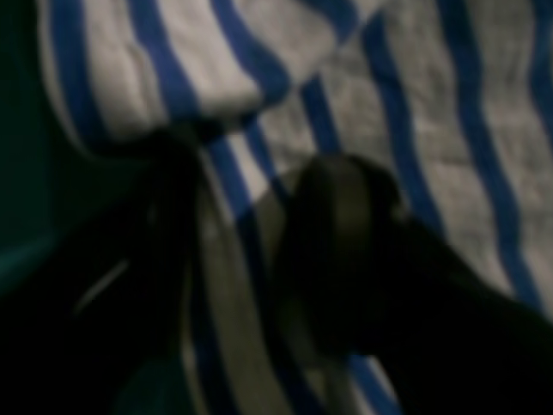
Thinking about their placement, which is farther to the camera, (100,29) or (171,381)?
(171,381)

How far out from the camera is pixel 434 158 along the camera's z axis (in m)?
0.114

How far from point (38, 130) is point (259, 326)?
2.76 inches

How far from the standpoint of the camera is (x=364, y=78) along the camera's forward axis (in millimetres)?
112

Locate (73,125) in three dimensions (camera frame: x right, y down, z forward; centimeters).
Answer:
(-4.2, -1.7, 9.6)

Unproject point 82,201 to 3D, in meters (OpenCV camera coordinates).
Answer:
(-0.047, -0.001, 0.112)

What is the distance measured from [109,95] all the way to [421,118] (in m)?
0.071

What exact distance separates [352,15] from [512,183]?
55mm

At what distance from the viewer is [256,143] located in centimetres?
10.8

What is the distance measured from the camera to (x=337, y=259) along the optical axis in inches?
3.34

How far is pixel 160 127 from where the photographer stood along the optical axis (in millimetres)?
99

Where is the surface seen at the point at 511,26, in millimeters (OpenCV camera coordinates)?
(55, -42, 112)

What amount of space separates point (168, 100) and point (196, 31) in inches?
0.70

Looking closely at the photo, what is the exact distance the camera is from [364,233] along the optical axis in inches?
3.36

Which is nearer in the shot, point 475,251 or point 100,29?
point 100,29

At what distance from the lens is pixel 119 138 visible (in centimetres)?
9.8

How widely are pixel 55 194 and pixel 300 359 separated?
0.071 meters

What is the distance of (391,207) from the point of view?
8.6cm

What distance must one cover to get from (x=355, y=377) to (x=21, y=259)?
0.279 feet

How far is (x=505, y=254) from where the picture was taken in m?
0.116
